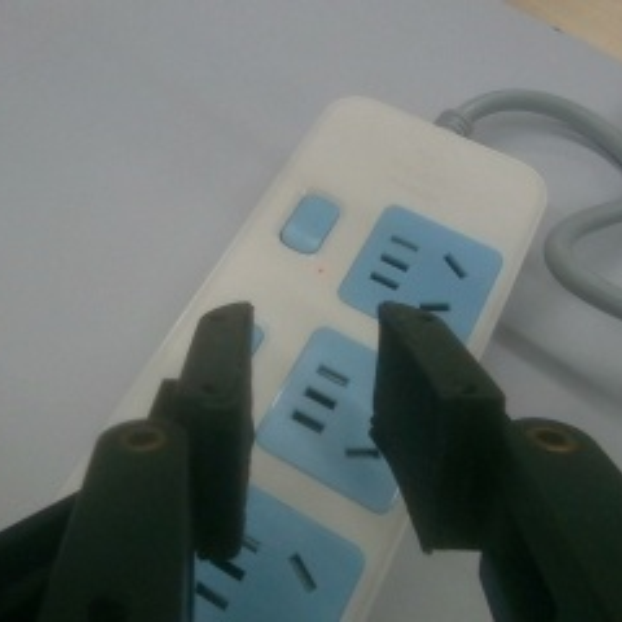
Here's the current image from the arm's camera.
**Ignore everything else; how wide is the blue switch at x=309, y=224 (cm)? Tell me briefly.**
Roughly 1.2 centimetres.

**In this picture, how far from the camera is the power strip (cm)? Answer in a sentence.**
The power strip sits about 15.5 centimetres away.

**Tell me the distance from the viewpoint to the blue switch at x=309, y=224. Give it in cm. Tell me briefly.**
15.4 centimetres or so.

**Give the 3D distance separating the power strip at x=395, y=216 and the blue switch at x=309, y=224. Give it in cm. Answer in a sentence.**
My estimate is 2.4 centimetres.

